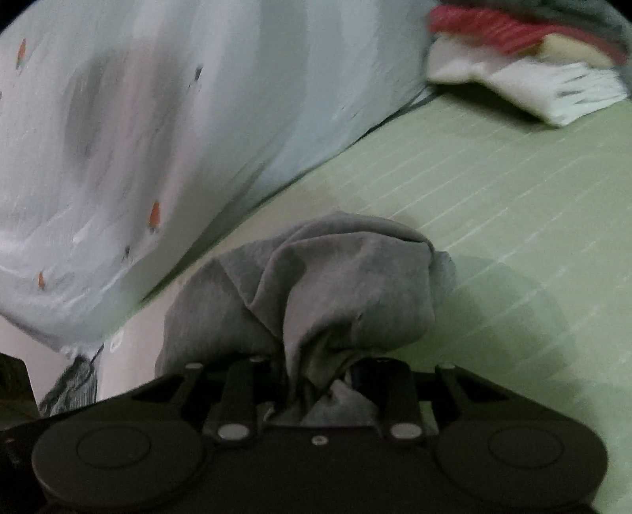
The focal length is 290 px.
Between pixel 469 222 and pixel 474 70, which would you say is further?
pixel 474 70

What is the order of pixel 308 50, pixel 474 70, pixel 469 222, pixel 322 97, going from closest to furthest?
1. pixel 469 222
2. pixel 474 70
3. pixel 308 50
4. pixel 322 97

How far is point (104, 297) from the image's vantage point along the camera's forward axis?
0.591m

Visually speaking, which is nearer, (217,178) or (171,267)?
(217,178)

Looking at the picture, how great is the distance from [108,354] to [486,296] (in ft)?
2.690

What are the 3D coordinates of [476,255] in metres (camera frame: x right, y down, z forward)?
(0.125, -0.016, 0.215)

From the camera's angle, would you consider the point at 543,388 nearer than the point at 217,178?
Yes

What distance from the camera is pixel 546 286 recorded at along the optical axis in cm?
16.3

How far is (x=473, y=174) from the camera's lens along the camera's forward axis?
0.272m

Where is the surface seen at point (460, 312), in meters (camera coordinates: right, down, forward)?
(0.100, 0.027, 0.196)

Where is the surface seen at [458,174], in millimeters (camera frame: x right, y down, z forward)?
(149, -110, 286)

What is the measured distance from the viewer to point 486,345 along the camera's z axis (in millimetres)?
170

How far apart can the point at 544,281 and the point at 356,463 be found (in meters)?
0.195

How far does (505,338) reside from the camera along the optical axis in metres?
0.164

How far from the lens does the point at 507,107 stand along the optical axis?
0.302m

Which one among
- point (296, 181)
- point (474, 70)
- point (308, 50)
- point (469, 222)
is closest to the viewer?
point (469, 222)

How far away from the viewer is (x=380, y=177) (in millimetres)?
366

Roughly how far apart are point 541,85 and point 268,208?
45.7cm

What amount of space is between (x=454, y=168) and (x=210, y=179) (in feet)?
1.362

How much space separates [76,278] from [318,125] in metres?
0.661

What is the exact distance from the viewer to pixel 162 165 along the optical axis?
1.474 feet

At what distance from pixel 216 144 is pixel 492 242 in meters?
0.453

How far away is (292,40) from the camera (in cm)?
36.9
